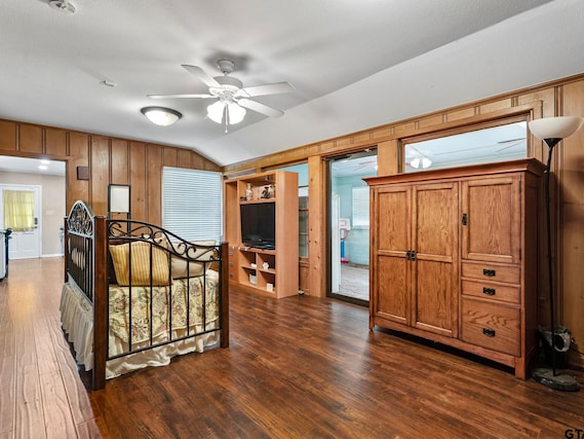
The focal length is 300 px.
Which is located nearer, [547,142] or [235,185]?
[547,142]

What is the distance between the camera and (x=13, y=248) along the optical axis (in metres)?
8.73

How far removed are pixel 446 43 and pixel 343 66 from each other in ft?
2.95

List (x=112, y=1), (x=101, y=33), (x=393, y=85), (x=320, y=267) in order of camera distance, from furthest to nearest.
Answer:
1. (x=320, y=267)
2. (x=393, y=85)
3. (x=101, y=33)
4. (x=112, y=1)

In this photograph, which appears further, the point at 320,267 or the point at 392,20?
the point at 320,267

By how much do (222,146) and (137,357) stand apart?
440 centimetres

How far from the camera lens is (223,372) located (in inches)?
93.1

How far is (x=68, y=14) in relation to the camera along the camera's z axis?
7.19 feet

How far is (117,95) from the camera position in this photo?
3.68 m

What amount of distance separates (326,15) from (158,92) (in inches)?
91.0

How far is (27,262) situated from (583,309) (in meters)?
11.1

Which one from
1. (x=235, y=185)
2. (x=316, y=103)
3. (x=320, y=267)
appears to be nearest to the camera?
(x=316, y=103)

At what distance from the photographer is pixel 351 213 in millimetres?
5679

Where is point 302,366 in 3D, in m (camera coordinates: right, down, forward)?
(0.08, 1.19, 2.47)

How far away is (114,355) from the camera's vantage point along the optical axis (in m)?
2.27

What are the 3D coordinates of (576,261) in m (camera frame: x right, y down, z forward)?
(2.36, 0.35, 2.57)

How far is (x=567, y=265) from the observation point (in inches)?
103

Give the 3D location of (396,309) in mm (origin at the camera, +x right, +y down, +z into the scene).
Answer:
(1057, 915, 3102)

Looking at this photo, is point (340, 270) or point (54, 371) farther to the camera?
point (340, 270)

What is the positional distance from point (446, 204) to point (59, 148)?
5.75 metres

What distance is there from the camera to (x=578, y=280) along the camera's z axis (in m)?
2.56

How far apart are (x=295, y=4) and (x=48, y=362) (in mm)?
3408

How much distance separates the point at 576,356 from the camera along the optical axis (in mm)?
2543
